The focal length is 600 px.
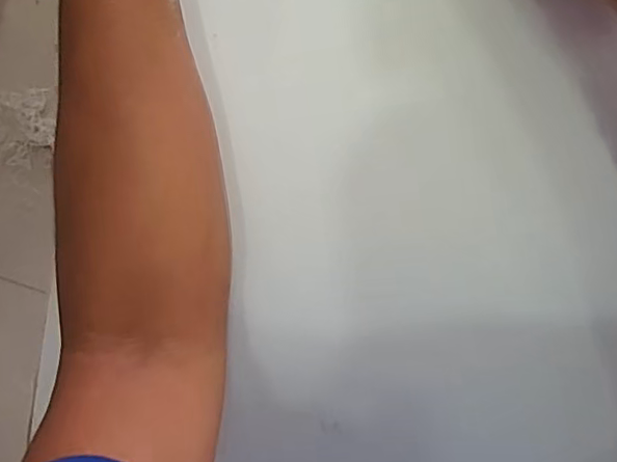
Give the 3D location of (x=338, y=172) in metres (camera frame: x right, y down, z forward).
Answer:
(0.015, -0.033, 0.341)

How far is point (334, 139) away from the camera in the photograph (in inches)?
13.21

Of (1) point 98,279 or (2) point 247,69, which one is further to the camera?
(2) point 247,69

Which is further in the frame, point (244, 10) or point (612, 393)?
point (612, 393)

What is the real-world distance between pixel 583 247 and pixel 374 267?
0.111 meters

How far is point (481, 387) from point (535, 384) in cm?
2.9

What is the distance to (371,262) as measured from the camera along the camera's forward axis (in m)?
0.356

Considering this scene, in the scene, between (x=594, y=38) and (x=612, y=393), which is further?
(x=612, y=393)

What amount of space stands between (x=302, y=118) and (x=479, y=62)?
0.095 m

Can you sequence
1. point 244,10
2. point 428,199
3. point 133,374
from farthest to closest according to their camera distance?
1. point 428,199
2. point 244,10
3. point 133,374

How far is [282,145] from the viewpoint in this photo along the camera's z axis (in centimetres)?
33.4

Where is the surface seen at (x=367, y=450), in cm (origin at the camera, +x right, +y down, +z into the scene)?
(3.2, 13.0, 37.2)

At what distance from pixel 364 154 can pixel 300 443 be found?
177 millimetres

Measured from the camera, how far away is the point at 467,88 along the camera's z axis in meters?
0.330

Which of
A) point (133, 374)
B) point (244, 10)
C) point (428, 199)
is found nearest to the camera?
point (133, 374)

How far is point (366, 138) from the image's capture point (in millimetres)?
337

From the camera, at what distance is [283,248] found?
0.348 metres

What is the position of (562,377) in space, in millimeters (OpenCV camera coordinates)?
(139, 81, 366)

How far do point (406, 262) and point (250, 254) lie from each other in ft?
0.293

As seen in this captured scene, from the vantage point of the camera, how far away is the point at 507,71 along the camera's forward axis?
1.071ft

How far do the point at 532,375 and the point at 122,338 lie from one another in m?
0.235

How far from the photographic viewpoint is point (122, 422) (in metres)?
0.240

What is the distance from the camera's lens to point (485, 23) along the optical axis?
31.8 cm
